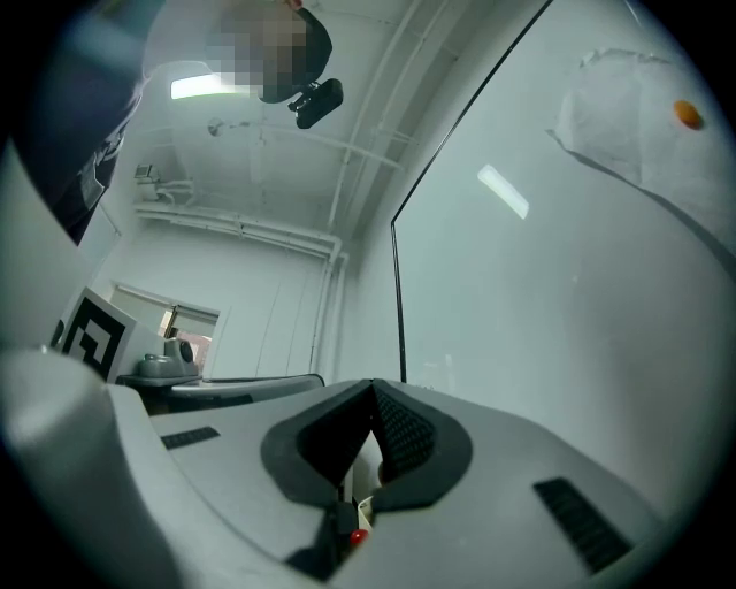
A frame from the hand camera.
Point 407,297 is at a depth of 403 millimetres.
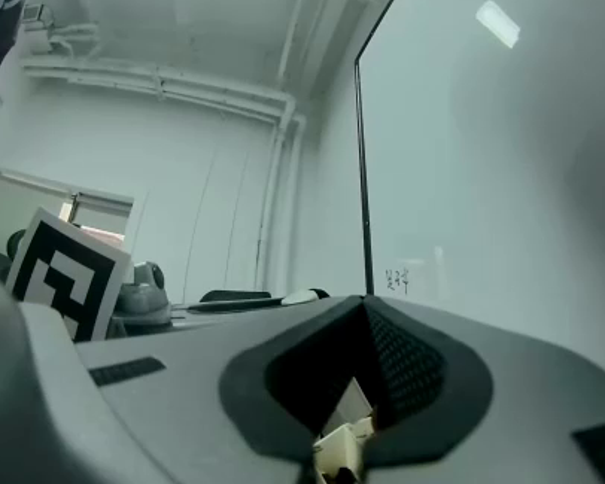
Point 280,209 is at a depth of 2010 millimetres.
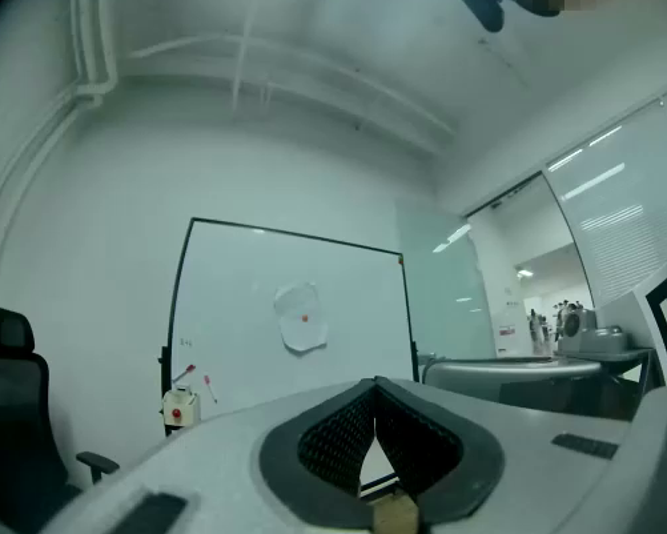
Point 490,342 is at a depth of 1413 millimetres.
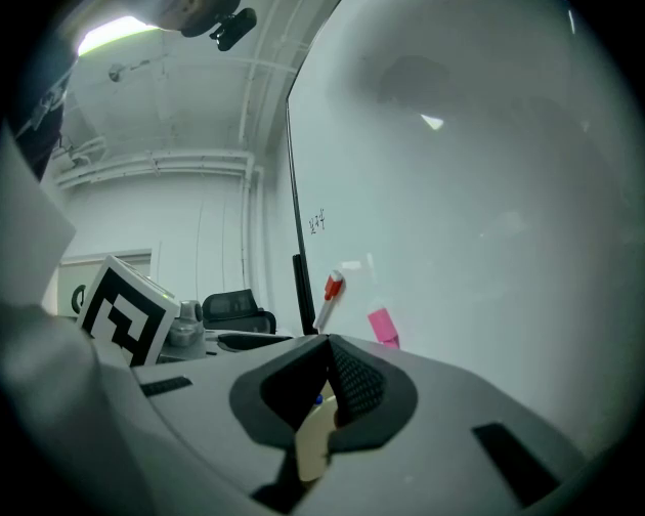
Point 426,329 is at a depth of 81 millimetres.
